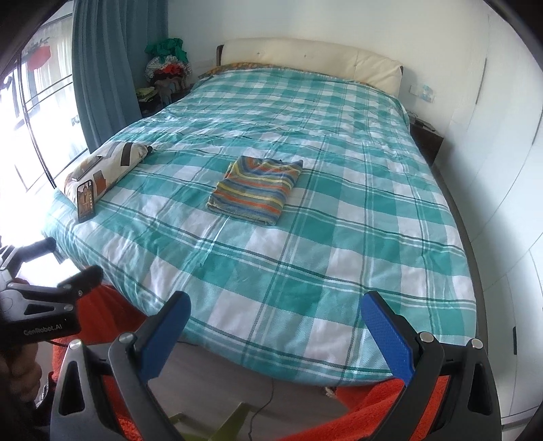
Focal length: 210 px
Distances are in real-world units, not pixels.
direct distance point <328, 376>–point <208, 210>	45 cm
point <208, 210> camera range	51 cm
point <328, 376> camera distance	29 cm
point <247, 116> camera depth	99 cm
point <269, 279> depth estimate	39 cm
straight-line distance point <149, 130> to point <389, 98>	168 cm
